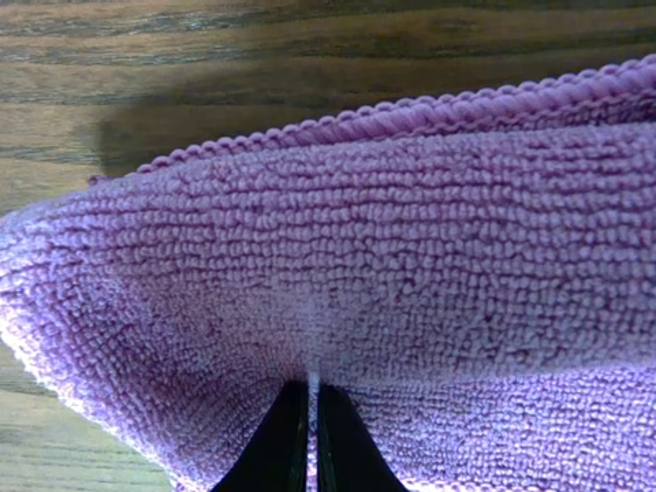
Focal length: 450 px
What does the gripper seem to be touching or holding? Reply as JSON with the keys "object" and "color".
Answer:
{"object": "cloth", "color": "purple"}
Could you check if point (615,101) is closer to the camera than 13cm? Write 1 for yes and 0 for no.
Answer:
1
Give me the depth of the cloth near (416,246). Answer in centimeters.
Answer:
around 7.1cm
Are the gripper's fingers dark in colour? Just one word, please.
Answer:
Yes
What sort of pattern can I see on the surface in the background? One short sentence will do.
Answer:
It has a streaky wood-grain pattern.
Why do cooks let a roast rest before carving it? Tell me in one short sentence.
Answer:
Resting helps the meat hold on to its juices when it is cut.
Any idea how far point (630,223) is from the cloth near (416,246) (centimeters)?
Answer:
around 3.2cm
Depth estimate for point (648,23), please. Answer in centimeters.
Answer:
around 6.9cm
